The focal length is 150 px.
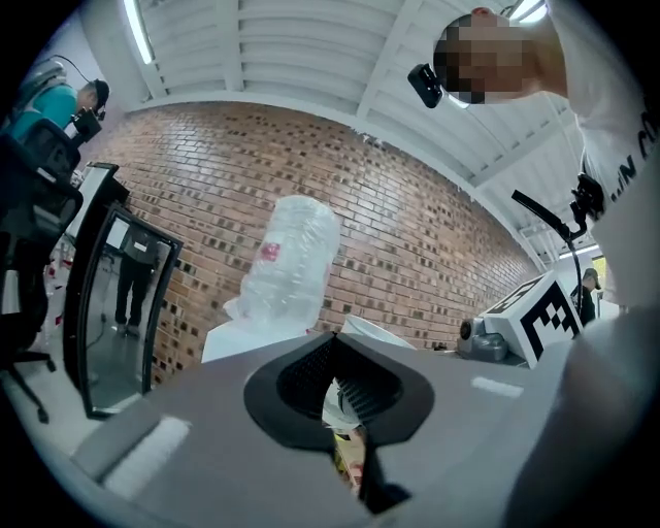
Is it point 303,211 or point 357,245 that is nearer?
point 303,211

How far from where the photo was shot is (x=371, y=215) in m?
0.939

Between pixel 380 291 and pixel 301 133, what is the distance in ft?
4.120

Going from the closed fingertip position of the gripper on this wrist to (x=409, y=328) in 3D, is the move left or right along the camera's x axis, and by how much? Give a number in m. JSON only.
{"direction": "right", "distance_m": 0.467}

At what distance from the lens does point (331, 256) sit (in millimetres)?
511

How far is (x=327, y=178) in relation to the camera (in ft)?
3.044

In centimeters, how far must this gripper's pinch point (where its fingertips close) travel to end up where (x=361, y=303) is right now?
73.7

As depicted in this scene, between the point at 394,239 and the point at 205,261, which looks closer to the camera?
the point at 205,261

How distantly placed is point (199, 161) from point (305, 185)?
31.05 inches

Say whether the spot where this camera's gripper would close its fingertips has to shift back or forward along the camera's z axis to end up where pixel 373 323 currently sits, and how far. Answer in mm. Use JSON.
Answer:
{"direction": "forward", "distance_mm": 690}

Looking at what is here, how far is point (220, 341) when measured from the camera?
0.973 feet

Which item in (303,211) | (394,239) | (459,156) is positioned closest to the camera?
(303,211)

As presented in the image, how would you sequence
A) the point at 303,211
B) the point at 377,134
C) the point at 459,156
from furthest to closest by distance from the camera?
the point at 459,156
the point at 377,134
the point at 303,211

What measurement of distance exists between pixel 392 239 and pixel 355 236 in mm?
251

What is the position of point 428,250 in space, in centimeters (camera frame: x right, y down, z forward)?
(68.3, -8.0, 98.8)

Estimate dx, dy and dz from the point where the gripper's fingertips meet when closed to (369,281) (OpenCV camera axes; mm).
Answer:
(206, 55, 735)

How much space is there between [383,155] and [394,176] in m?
0.233

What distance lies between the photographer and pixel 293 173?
886mm

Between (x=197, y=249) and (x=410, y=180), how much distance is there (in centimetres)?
154.3

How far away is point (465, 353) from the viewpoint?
0.354ft

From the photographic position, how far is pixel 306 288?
437 millimetres

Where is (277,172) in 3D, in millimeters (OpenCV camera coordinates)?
(-332, -554, 864)

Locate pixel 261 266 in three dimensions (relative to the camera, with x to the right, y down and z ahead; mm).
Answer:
(-189, 14, 400)

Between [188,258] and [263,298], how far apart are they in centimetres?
65.2

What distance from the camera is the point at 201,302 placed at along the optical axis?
2.083ft

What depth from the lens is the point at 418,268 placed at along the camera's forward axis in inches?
36.83

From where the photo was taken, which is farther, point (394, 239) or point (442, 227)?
point (442, 227)
